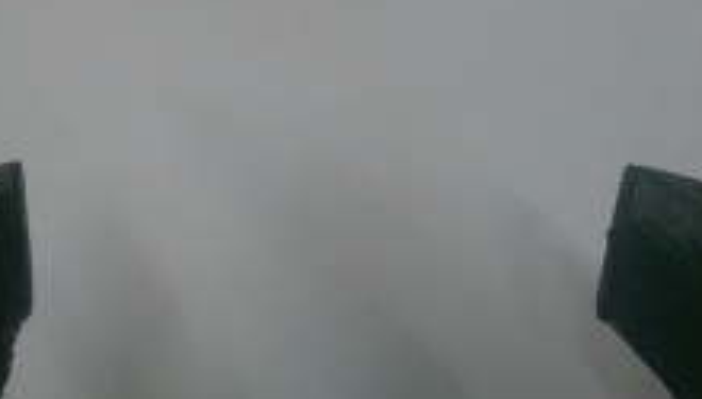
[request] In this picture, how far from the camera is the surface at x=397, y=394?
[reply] 12.7 cm.
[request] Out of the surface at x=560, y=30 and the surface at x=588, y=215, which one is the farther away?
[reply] The surface at x=560, y=30.
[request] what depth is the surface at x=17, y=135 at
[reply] 15.2 cm.
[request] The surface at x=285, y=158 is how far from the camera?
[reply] 15.4 cm.
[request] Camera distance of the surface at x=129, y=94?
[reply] 16.1 cm.
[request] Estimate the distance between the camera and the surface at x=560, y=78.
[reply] 17.4 cm.
